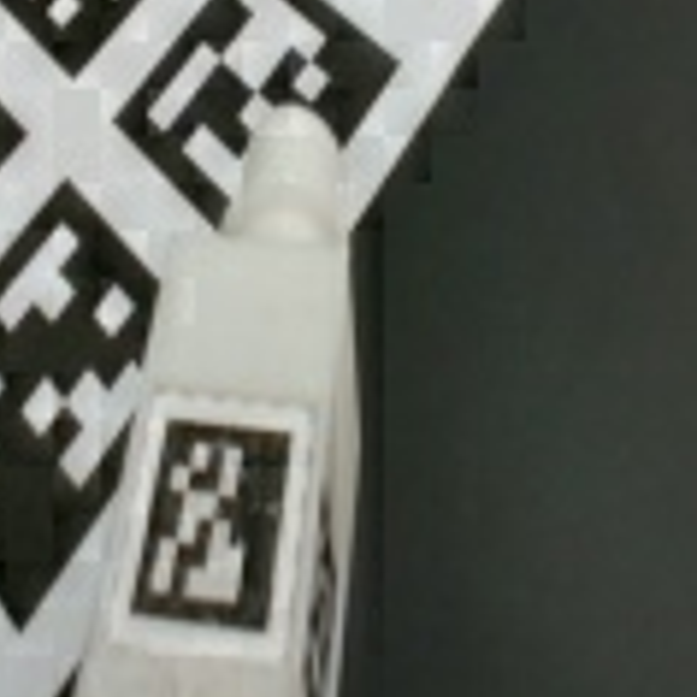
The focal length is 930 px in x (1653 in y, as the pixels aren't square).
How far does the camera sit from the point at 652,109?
0.20 metres

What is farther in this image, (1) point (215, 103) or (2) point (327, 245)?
(1) point (215, 103)

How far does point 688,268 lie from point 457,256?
0.146 ft

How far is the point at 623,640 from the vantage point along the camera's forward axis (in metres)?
0.15

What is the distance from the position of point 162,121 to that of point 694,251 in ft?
0.38

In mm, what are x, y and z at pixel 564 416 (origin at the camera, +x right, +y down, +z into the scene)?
(40, 7, 172)

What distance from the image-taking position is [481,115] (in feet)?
0.67

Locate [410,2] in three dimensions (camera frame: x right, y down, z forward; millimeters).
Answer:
(15, -46, 221)

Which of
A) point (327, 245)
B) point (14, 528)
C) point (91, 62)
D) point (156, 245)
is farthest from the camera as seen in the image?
point (91, 62)

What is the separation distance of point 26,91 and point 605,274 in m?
0.13

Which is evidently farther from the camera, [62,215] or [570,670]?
[62,215]

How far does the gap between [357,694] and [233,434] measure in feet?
0.12

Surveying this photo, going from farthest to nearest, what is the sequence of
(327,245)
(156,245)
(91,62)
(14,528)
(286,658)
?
(91,62)
(156,245)
(14,528)
(327,245)
(286,658)

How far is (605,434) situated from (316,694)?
64 millimetres

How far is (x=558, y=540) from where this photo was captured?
0.530 feet

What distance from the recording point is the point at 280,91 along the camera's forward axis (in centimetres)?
21.2

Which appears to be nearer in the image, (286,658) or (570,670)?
(286,658)

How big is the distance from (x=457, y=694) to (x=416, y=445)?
1.18 inches

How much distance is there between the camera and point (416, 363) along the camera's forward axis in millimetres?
180

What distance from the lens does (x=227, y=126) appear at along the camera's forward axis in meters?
0.21

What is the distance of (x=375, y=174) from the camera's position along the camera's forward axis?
0.656 ft

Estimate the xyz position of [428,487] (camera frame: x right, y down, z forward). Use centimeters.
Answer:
(1.4, 1.4, 16.8)

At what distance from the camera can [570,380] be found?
0.573 feet
